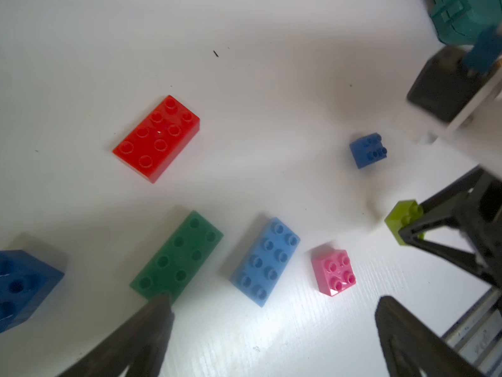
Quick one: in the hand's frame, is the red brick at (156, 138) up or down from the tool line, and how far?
44 millimeters up

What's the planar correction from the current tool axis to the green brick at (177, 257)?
71 millimeters to the left; 25 millimeters down

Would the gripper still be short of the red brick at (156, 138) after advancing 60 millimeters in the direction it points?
yes

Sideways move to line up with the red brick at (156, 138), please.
93 millimeters to the left

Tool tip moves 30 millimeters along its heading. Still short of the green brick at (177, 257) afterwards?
yes

